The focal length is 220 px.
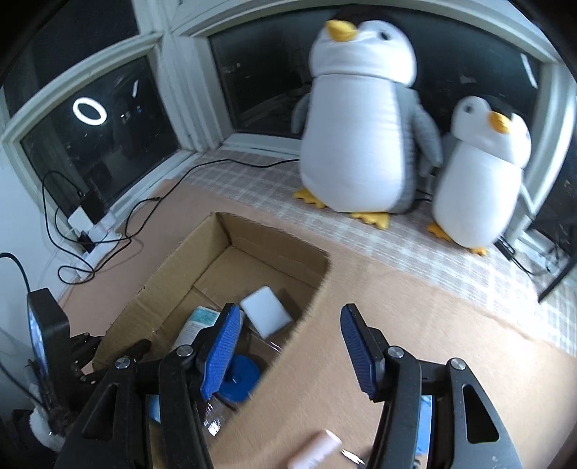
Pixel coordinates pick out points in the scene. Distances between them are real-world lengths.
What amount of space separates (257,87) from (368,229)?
0.56 m

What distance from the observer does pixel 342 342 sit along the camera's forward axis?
0.687 feet

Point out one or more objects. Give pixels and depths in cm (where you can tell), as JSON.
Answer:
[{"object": "blue disc", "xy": [239, 375], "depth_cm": 18.4}, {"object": "pale pink tube", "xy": [317, 450]}, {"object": "charger plug", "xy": [267, 310], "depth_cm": 21.1}]

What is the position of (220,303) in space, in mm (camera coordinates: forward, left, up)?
(249, 81, -62)

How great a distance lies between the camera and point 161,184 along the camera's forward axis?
0.45 metres

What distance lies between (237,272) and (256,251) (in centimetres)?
3.6

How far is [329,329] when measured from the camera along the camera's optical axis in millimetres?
221

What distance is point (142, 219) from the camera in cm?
39.0

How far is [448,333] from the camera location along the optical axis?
0.19 metres

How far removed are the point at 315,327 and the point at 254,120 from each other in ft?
1.70

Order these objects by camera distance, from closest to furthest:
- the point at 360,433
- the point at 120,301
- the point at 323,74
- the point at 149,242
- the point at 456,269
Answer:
the point at 360,433 → the point at 323,74 → the point at 456,269 → the point at 120,301 → the point at 149,242

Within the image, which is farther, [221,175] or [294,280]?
[221,175]

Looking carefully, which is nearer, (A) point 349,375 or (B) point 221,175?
(A) point 349,375

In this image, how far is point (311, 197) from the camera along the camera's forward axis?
339 millimetres

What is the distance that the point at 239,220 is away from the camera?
253mm

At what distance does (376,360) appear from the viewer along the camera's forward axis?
0.215 ft

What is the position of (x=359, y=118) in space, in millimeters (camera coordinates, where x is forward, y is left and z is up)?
(206, -77, 147)

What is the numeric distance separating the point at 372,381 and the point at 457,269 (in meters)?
0.27
